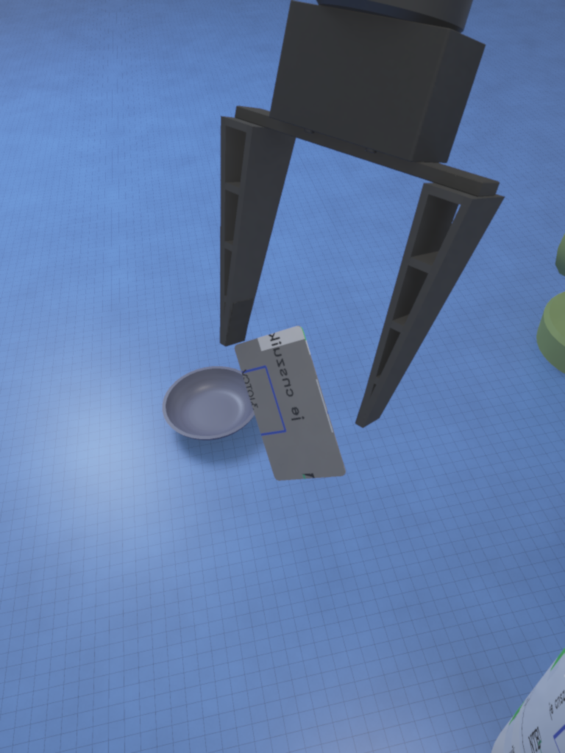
The longest visible dimension of the card at (290, 406) is 86 millimetres.
Of the two, the card at (290, 406) and the bowl at (208, 404), the farther is the bowl.
Going straight from the card at (290, 406) to the bowl at (208, 404) covers 205 millimetres.
